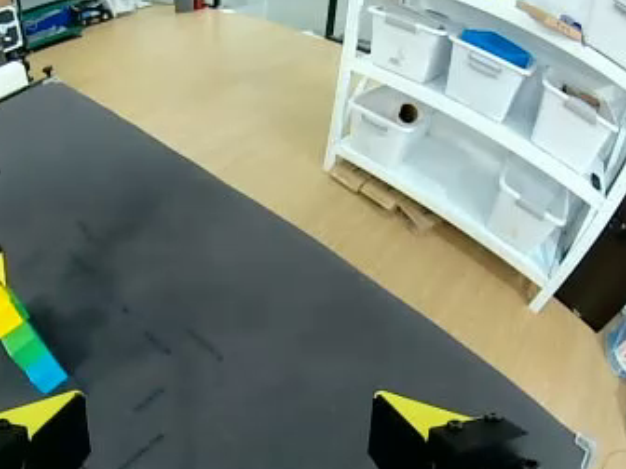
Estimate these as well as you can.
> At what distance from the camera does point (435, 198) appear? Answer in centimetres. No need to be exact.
150 cm
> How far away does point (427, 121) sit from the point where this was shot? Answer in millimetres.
1530 mm
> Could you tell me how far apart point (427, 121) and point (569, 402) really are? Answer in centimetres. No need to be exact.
121 cm
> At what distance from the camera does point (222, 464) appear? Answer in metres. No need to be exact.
0.27 m
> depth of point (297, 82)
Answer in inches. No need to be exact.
95 in
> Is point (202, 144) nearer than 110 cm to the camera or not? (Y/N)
N
